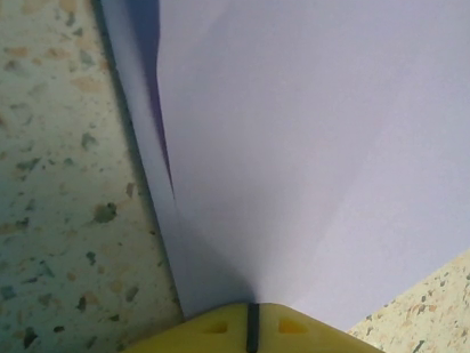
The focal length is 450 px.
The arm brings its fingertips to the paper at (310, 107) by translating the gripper 0.4in right, 1.7in up and 0.6in forward.
